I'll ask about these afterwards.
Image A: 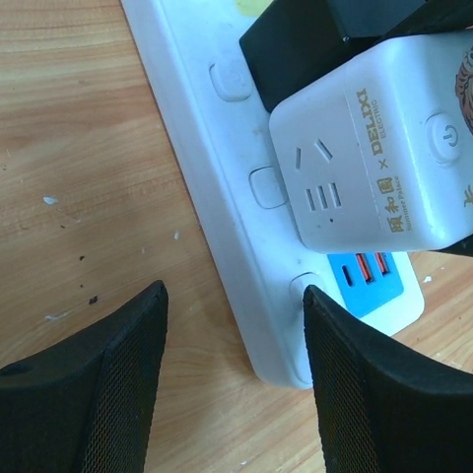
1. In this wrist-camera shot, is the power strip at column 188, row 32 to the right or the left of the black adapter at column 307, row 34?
left
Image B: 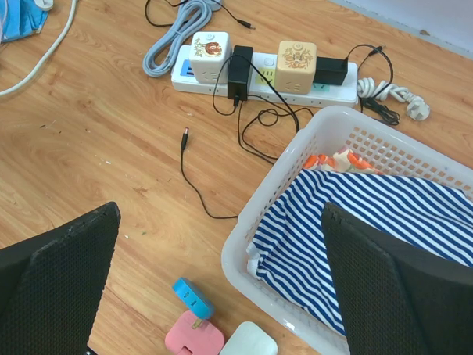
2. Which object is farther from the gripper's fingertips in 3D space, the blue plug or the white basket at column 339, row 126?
white basket
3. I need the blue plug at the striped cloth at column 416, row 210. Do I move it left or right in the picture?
right
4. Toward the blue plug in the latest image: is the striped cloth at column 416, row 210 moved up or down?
down
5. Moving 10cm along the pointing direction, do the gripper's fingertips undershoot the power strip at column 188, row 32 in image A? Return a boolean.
False
